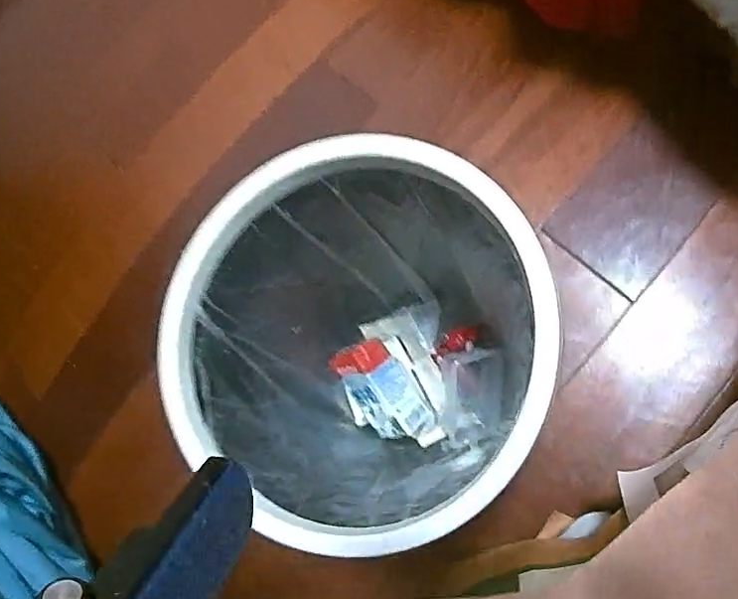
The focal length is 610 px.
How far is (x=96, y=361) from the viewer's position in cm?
73.9

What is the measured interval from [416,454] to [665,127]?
1.380 ft

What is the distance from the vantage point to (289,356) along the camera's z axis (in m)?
0.494

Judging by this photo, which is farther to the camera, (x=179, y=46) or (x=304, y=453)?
(x=179, y=46)

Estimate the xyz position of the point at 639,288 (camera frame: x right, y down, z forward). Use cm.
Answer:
(25.9, -1.0, 55.2)

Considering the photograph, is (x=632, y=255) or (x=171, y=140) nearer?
(x=632, y=255)

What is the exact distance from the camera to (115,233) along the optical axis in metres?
0.775

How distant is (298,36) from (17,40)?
693mm

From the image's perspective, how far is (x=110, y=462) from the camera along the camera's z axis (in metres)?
0.702

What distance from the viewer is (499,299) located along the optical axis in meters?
0.430

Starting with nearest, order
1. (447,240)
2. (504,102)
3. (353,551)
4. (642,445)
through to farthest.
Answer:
(353,551) → (447,240) → (642,445) → (504,102)

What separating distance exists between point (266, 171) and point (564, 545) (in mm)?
301

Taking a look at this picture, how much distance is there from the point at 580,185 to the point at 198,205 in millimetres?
453

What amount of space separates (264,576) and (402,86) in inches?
22.30

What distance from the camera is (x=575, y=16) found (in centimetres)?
53.9

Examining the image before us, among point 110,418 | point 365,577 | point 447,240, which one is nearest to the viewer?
point 447,240

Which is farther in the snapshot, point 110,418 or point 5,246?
point 5,246

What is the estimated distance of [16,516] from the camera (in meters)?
0.572

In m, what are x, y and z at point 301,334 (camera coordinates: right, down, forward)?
(-0.057, 0.029, 0.509)

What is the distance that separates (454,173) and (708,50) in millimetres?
453

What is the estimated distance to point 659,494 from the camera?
1.067 ft

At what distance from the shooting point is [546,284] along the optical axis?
1.020 feet

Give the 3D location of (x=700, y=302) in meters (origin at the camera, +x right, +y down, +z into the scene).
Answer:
(0.316, 0.004, 0.528)
